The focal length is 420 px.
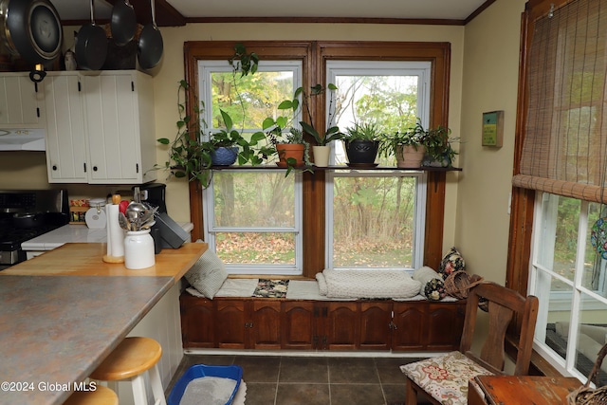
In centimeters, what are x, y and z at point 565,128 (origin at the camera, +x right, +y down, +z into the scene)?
(125, -35, 201)

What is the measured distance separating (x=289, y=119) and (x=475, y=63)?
4.83 feet

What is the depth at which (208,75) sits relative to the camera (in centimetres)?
347

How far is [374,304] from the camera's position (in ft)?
10.4

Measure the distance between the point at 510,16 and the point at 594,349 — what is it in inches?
76.0

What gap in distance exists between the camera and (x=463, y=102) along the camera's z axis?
11.1 feet

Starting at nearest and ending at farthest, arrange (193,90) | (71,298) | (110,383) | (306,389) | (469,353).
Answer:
(71,298), (110,383), (469,353), (306,389), (193,90)

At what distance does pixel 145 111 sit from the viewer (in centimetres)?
328

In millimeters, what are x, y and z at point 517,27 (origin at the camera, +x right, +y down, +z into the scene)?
(1266, -1039, 2504)

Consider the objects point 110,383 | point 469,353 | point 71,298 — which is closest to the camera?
point 71,298

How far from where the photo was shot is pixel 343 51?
3.38 metres

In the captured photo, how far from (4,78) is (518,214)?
3682 millimetres

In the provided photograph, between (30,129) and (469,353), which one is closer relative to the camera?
(469,353)

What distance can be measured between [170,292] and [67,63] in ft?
6.29

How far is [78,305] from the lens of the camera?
1522 mm

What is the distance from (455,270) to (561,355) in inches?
43.6

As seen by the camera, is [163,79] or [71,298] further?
[163,79]

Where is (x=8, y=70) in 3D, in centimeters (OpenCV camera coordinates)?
(-229, -102, 327)

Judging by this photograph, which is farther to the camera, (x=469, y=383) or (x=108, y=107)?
(x=108, y=107)

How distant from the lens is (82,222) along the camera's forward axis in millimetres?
3465

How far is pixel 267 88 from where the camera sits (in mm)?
3463

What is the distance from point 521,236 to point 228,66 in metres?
2.49

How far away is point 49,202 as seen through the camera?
3.45 metres
